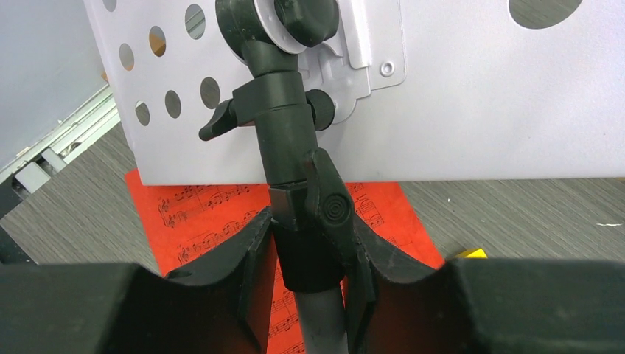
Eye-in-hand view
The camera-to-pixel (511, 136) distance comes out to 4.6 inches.
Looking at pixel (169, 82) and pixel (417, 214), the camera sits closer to pixel (169, 82).
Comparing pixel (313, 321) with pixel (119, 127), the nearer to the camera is pixel (313, 321).
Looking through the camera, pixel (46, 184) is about 11.3 inches away.
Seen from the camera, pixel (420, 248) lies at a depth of 11.3 inches.
